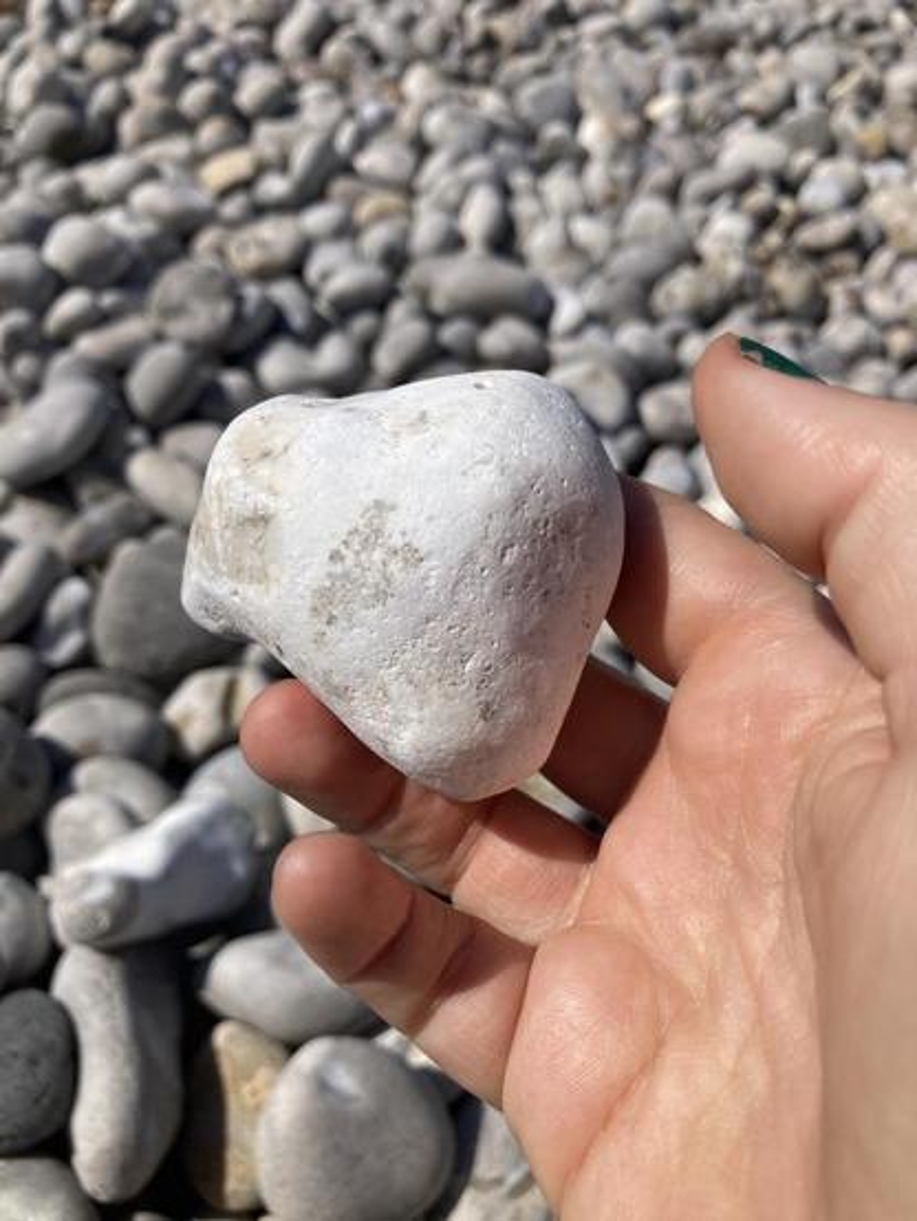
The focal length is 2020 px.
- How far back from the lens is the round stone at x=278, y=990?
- The camera is separated from the round stone at x=278, y=990 by 56.8 cm.
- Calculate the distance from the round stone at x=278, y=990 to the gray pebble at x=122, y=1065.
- Going straight from the round stone at x=278, y=990 to the gray pebble at x=122, y=1065 covers 4.9 cm.
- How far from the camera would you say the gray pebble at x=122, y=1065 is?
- The camera sees the gray pebble at x=122, y=1065 at a depth of 54.3 cm.
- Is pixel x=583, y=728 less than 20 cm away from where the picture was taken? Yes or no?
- no
